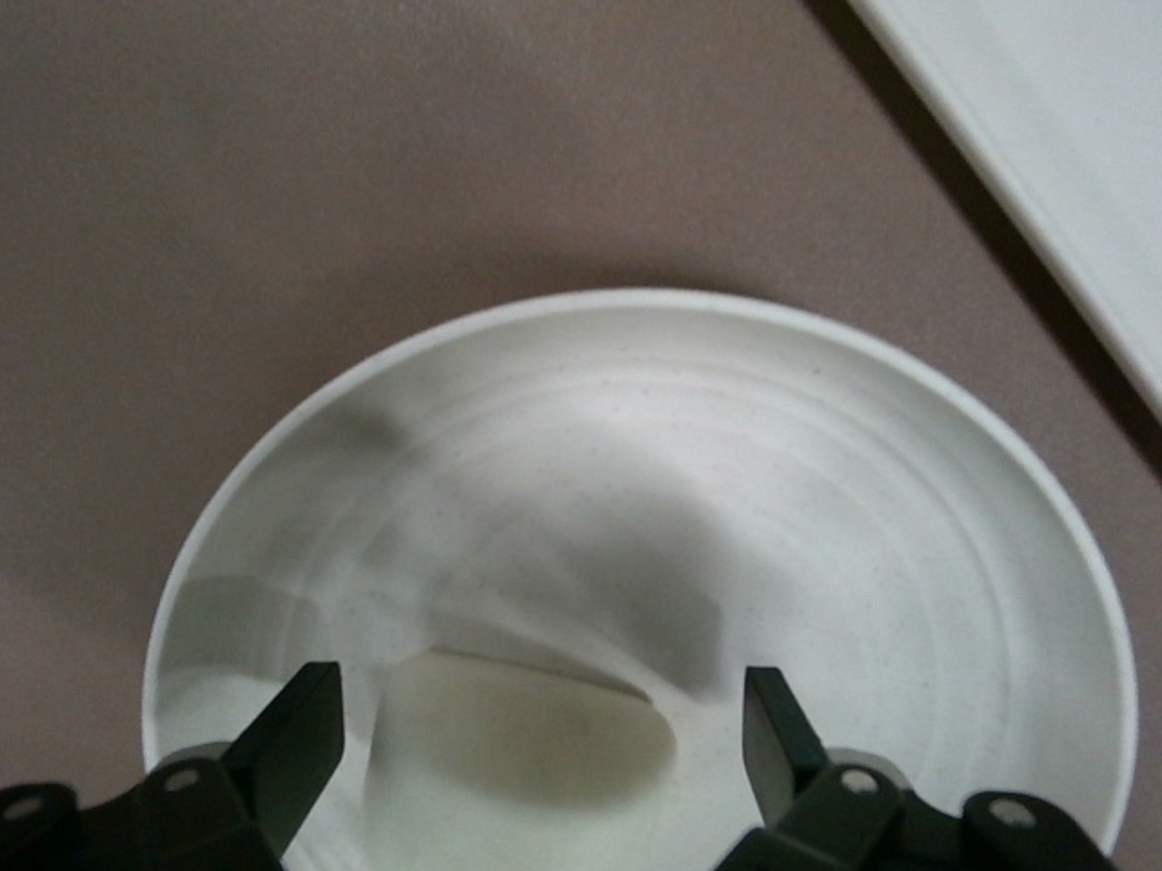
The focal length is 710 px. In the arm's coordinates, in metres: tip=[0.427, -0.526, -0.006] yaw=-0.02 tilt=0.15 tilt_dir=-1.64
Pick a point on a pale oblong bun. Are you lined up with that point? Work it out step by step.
Pale oblong bun: pixel (527, 732)
Going straight down, the gripper lands at: (542, 709)
Offset right in the picture ~ -0.003 m
Offset up in the picture ~ -0.004 m
Picture right, in the arm's axes = (cos(yaw), sin(yaw)) = (cos(-0.02), sin(-0.02)) = (1.000, -0.020)
Picture up, in the arm's axes = (-sin(yaw), cos(yaw)) = (0.020, 1.000)
Move = offset right * picture right + offset up * picture up = -0.003 * (1.000, -0.020) + (-0.004) * (0.020, 1.000) = (-0.003, -0.004) m
Target = tip + move = (0.427, -0.526) + (-0.003, -0.004) = (0.424, -0.530) m
Length of the move = sqrt((-0.003)**2 + (-0.004)**2) = 0.005 m
Lined up (within 0.02 m)? 0.005 < 0.02, so yes
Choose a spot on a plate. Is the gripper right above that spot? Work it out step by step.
Plate: pixel (728, 456)
Going straight down, the gripper lands at: (542, 709)
Offset right in the picture ~ 0.041 m
Offset up in the picture ~ 0.062 m
Picture right, in the arm's axes = (cos(yaw), sin(yaw)) = (cos(-0.02), sin(-0.02)) = (1.000, -0.020)
Picture up, in the arm's axes = (-sin(yaw), cos(yaw)) = (0.020, 1.000)
Move = offset right * picture right + offset up * picture up = 0.041 * (1.000, -0.020) + 0.062 * (0.020, 1.000) = (0.042, 0.061) m
Target = tip + move = (0.427, -0.526) + (0.042, 0.061) = (0.469, -0.465) m
Length of the move = sqrt(0.042**2 + 0.061**2) = 0.074 m
Lined up (within 0.02 m)? 0.074 >= 0.02, so no
